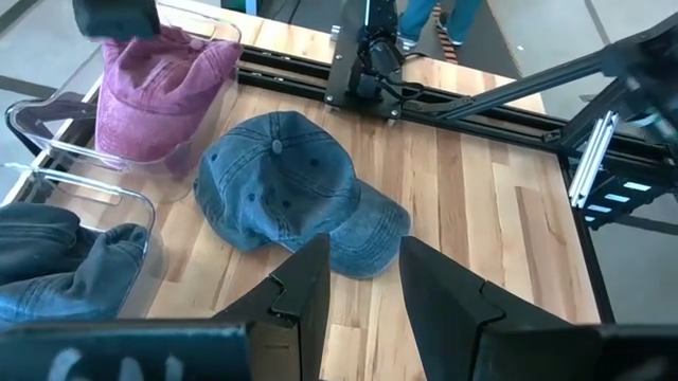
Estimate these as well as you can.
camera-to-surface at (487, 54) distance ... 2.500 m.
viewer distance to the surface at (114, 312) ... 0.306 m.
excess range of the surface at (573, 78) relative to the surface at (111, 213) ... 0.065 m.
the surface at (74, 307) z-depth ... 0.286 m.
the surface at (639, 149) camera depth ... 0.644 m.
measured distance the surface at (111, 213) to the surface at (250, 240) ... 0.183 m.
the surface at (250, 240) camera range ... 0.400 m.
